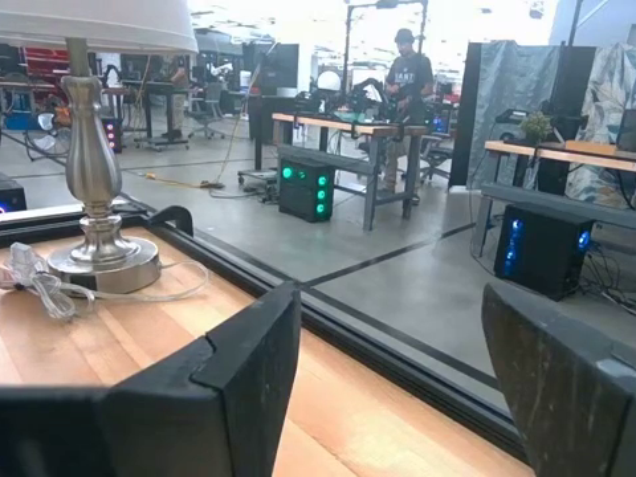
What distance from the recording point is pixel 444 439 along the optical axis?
318 mm

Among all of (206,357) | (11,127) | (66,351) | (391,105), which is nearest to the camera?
(206,357)

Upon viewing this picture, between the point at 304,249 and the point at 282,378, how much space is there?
309.5 cm

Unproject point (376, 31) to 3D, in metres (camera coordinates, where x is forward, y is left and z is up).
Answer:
(4.122, -0.578, 2.014)

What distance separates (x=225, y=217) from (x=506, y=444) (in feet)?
12.10

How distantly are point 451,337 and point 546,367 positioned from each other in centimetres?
216.7

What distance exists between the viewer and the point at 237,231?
3515 mm

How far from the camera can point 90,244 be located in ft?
1.83

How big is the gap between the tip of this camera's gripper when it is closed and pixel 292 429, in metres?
0.26

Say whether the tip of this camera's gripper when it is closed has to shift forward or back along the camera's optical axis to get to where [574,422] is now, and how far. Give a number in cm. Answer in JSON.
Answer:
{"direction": "back", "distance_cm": 4.5}

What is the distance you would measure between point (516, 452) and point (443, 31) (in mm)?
4641

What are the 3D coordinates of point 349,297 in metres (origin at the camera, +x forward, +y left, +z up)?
(2.477, -0.185, -0.341)

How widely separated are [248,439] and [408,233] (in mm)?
3668

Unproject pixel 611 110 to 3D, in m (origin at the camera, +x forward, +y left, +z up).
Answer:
(2.663, -1.926, 0.840)

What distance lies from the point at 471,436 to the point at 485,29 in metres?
4.61

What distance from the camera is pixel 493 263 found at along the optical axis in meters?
3.08

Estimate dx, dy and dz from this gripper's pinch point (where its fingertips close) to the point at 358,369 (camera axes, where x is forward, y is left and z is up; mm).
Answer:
(293, -20, -104)

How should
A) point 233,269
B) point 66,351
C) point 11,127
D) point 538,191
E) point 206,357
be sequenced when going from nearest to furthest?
point 206,357 < point 66,351 < point 233,269 < point 538,191 < point 11,127

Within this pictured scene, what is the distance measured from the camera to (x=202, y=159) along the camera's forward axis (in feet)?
17.08

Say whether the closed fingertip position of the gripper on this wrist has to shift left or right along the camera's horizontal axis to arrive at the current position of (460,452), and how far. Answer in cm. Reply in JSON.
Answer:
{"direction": "right", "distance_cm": 8.7}

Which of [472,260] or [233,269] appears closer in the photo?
[233,269]

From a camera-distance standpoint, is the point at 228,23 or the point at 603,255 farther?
the point at 228,23

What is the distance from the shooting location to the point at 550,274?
2.58 metres

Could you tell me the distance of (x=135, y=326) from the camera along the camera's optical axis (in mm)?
463

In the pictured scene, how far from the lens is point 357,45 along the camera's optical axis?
14.052 ft

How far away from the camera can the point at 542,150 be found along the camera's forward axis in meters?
2.15
